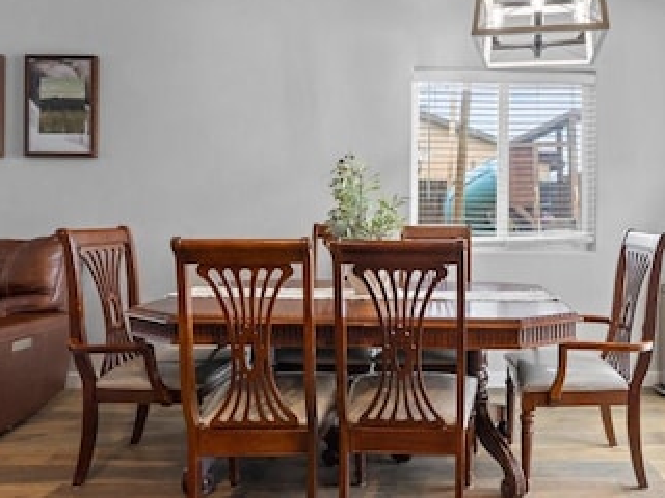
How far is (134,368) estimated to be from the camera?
301 cm

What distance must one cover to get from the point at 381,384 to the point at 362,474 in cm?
83

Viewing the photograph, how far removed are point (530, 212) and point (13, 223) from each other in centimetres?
337

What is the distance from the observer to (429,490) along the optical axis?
2756mm

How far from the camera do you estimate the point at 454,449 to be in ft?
6.97

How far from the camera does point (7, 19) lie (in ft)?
15.0

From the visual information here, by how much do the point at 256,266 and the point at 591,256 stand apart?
2773 mm

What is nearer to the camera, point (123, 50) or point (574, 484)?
point (574, 484)

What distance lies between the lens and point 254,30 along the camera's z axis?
4.36 m

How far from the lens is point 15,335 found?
146 inches

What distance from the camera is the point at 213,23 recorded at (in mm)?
4401

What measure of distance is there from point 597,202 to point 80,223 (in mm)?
3382

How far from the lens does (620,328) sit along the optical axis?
2.87 m

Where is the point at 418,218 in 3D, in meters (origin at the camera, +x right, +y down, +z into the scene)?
(0.59, -0.21, 4.35)

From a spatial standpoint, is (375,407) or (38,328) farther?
(38,328)

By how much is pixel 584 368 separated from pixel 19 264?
3.20 m

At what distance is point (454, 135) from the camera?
4.27m

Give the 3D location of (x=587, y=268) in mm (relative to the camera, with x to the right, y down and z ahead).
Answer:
(1688, 132, 4112)

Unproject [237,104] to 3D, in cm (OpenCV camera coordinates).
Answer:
(-59, -95, 440)

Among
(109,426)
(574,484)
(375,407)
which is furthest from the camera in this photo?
(109,426)

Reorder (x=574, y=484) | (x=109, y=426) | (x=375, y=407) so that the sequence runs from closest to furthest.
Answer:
(x=375, y=407) < (x=574, y=484) < (x=109, y=426)

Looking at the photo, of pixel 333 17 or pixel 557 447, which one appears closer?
pixel 557 447

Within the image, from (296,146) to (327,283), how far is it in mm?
1123
